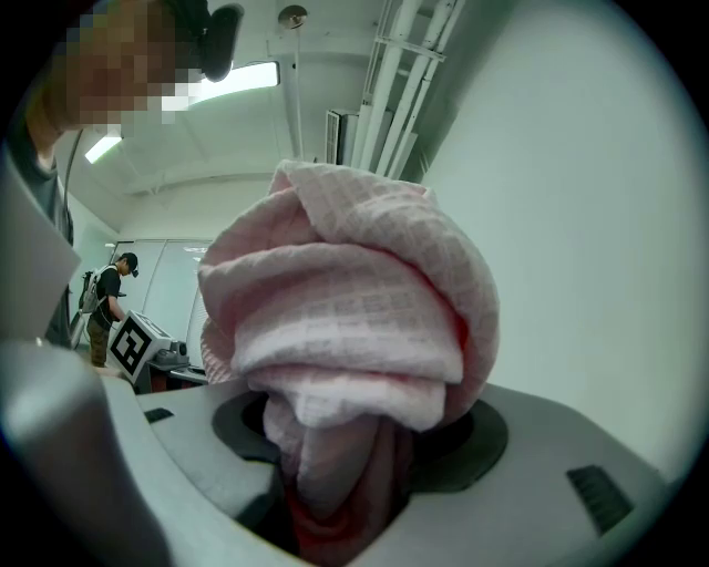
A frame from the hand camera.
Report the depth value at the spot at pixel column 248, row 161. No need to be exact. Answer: 177 centimeters
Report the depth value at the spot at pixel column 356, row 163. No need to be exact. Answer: 142 centimeters
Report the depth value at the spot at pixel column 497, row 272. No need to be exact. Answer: 59 centimeters
